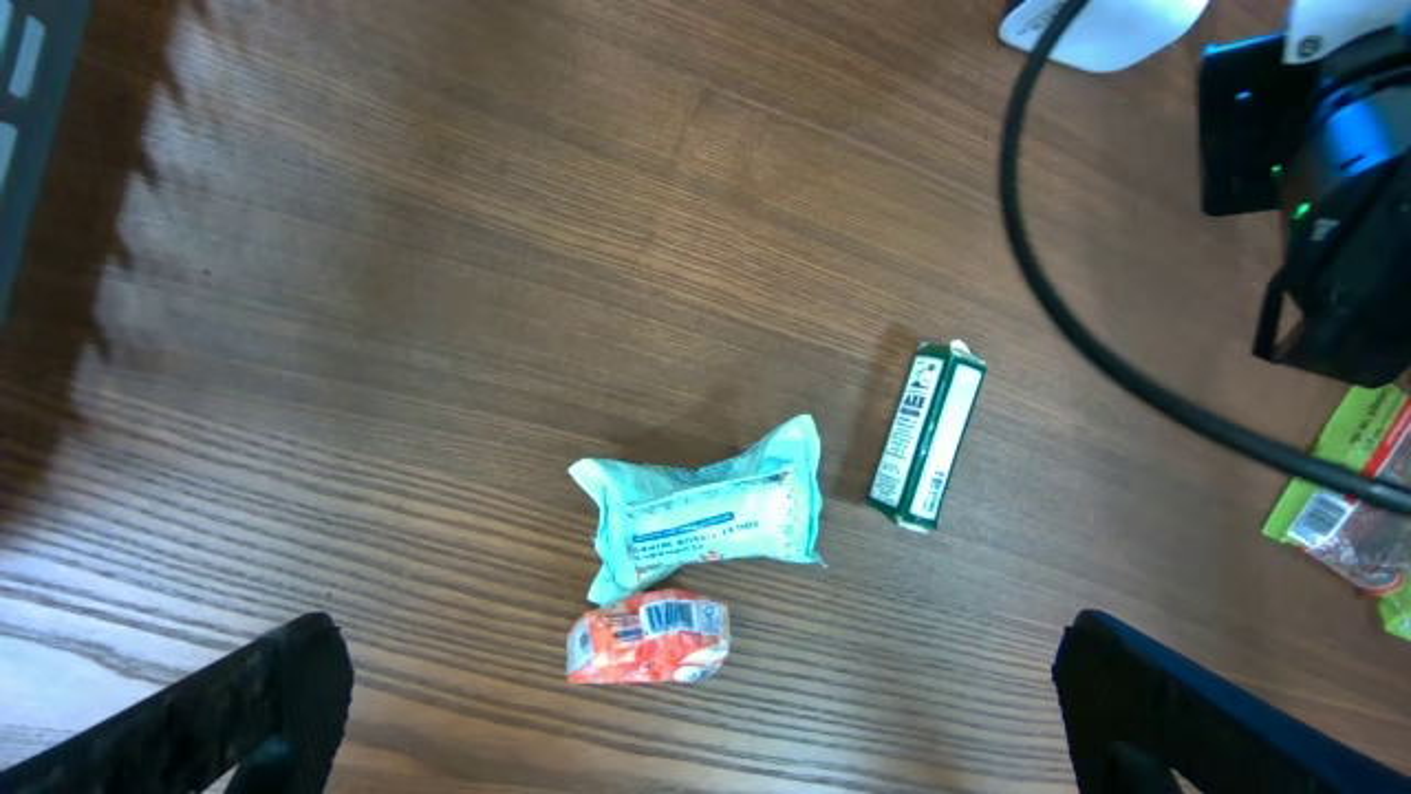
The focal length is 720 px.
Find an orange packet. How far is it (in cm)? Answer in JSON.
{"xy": [649, 640], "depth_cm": 32.9}
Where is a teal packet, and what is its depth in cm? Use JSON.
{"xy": [733, 508], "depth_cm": 33.6}
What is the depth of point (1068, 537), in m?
0.45
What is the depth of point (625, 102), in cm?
34.5
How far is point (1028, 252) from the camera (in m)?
0.42
